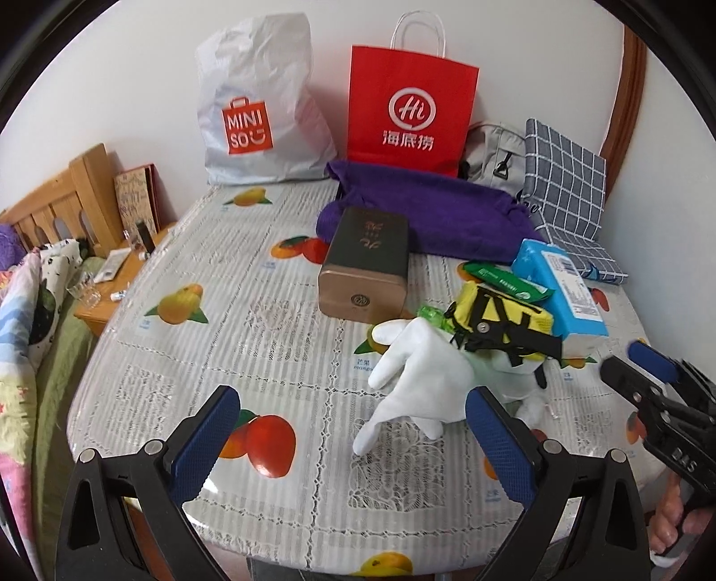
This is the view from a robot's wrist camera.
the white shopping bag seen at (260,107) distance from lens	32.1 centimeters.
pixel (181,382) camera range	22.0 centimeters.
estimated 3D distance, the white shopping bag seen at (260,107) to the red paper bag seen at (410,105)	25.8 centimeters.
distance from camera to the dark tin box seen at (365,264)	24.5 centimeters.
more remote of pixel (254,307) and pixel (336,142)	Pixel (336,142).
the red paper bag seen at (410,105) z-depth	38.3 centimeters.
